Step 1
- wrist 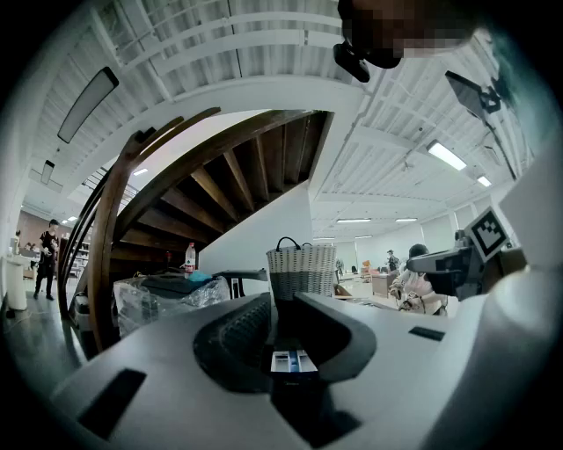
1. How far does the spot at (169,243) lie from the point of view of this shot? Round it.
I'd estimate 1.3 m.
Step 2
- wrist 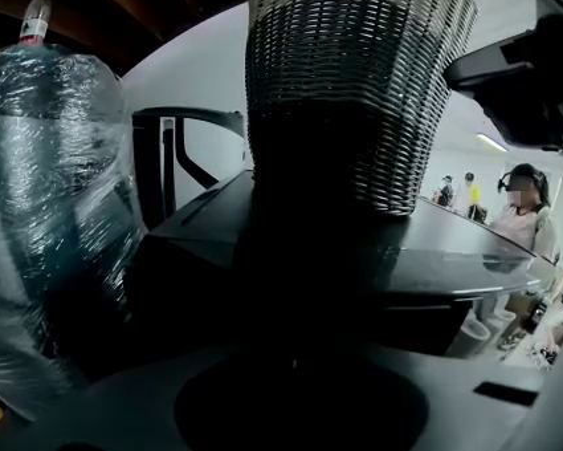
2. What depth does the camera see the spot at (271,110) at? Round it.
0.3 m.
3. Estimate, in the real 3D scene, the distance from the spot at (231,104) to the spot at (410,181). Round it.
Around 1.5 m, point to point.
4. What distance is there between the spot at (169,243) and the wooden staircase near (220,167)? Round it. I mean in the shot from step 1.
Looks like 1.1 m.
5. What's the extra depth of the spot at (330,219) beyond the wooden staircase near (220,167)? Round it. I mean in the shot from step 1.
Depth difference is 3.0 m.
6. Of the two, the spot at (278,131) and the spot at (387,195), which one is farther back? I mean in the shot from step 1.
I'd go with the spot at (387,195).
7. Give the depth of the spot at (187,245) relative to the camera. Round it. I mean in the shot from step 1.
1.7 m from the camera.
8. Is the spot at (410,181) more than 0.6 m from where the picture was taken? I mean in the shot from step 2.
nope
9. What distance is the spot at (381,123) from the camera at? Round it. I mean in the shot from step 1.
Roughly 1.1 m.
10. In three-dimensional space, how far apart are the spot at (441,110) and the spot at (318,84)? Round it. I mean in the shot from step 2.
Approximately 0.2 m.
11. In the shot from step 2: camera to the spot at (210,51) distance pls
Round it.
Somewhere near 1.1 m.
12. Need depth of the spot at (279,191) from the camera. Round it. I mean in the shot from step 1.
I'd estimate 2.1 m.
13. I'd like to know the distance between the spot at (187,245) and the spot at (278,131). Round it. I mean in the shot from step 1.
Looks like 1.8 m.
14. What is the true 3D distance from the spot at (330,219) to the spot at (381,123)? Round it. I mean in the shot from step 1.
Just about 3.0 m.
